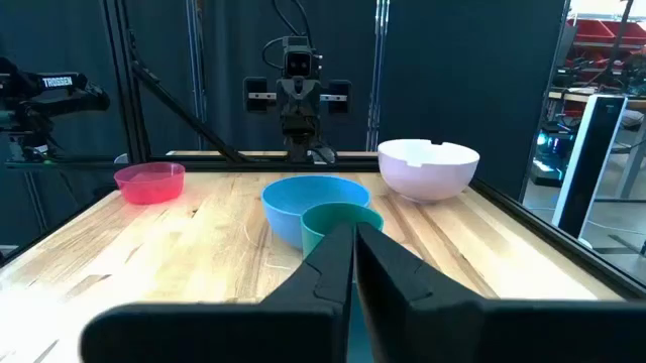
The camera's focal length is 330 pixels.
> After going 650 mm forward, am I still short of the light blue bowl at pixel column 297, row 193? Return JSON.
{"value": false}
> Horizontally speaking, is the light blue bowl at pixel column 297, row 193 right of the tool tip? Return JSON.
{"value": false}
